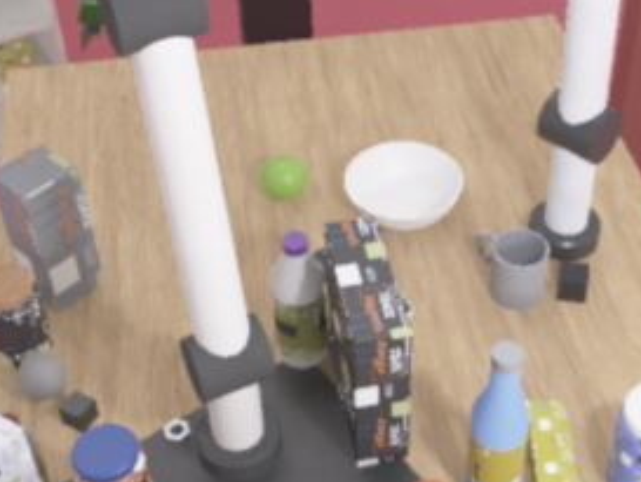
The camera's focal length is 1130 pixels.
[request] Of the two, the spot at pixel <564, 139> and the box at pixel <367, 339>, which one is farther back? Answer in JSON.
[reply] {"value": "spot at pixel <564, 139>"}
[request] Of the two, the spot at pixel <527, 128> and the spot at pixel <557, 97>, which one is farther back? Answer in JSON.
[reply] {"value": "spot at pixel <527, 128>"}
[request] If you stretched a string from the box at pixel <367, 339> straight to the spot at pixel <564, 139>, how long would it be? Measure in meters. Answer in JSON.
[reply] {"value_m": 0.41}
